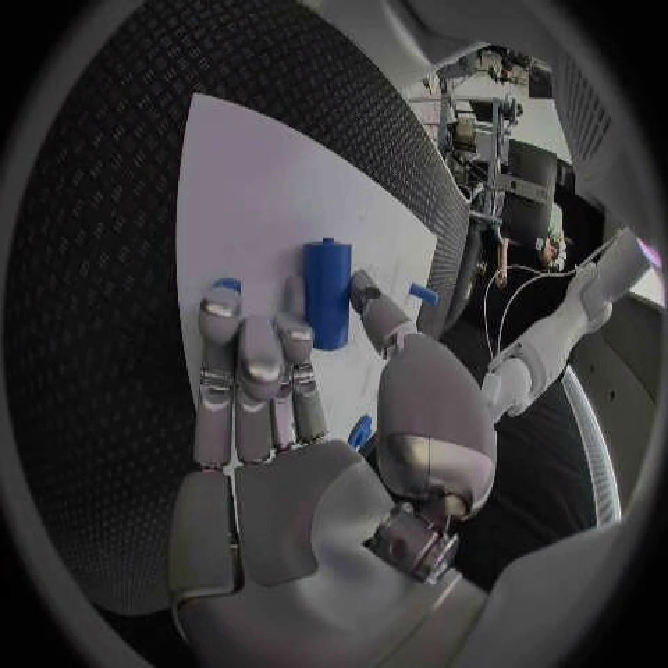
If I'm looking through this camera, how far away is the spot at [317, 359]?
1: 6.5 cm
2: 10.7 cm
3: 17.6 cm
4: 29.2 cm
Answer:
3: 17.6 cm
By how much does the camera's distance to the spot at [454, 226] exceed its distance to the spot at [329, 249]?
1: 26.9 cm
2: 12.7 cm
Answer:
1: 26.9 cm
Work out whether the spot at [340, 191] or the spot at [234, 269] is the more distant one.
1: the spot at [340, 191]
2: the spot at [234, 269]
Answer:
1: the spot at [340, 191]
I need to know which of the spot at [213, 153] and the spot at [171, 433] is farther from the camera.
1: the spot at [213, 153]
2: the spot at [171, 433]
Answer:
2: the spot at [171, 433]
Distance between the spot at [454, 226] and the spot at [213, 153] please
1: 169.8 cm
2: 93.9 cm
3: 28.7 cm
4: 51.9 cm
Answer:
4: 51.9 cm
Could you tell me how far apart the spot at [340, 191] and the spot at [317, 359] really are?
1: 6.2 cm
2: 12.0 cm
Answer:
2: 12.0 cm
